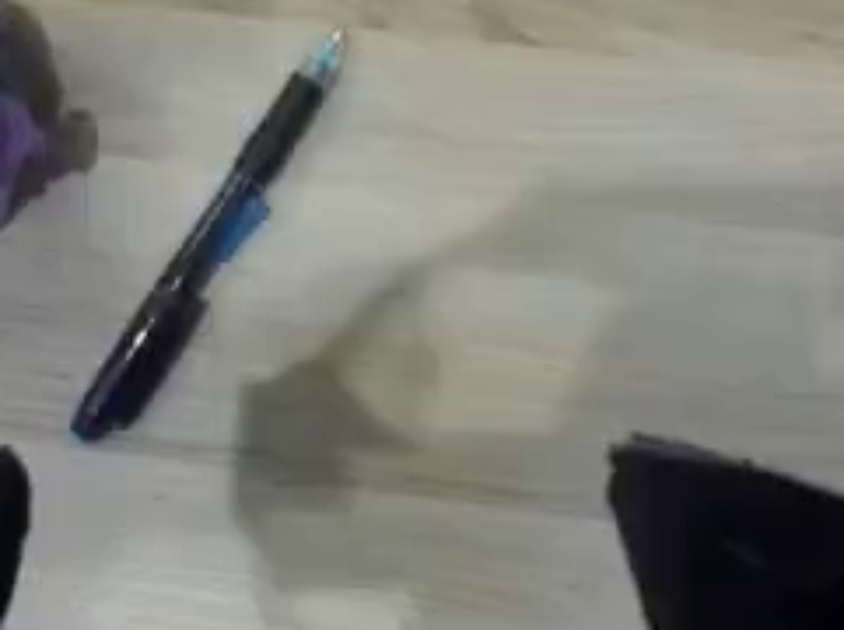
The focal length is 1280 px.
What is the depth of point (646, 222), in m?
0.375
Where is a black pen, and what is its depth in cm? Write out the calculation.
Position in the image: (201, 246)
Edges: (91, 439), (344, 35)
Span in the image = sqrt((344 - 91)^2 + (439 - 35)^2) = 477 px
True span: about 14.2 cm
Distance = focal length * true span / span in the image = 1280 * 14.2 / 477 = 38.1 cm
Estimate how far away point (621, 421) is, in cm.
37.9
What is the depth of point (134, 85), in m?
0.388
